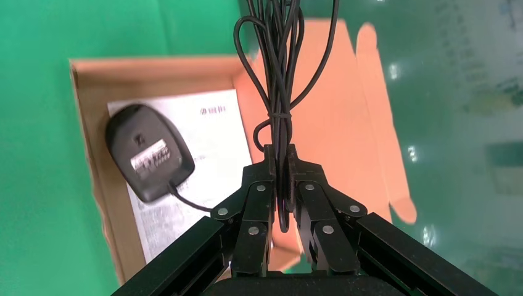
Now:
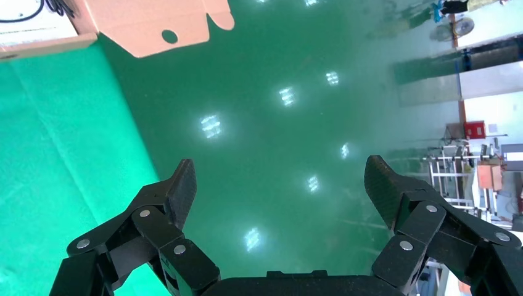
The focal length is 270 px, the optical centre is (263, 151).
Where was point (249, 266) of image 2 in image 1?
out of view
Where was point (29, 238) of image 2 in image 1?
out of view
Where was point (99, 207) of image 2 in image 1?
out of view
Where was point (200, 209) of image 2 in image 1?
out of view
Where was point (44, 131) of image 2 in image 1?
out of view
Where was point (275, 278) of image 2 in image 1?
on the gripper
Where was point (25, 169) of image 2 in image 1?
out of view
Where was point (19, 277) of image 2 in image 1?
out of view
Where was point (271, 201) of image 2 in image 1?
out of view
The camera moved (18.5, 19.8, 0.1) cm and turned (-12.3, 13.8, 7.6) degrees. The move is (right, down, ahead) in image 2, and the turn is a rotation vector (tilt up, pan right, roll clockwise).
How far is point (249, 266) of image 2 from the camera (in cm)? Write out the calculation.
Same point in image 1: out of view, so can't triangulate
Depth by eye ≈ 58.4 cm
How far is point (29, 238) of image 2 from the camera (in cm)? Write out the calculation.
Same point in image 1: out of view, so can't triangulate
Depth by eye ≈ 32.1 cm
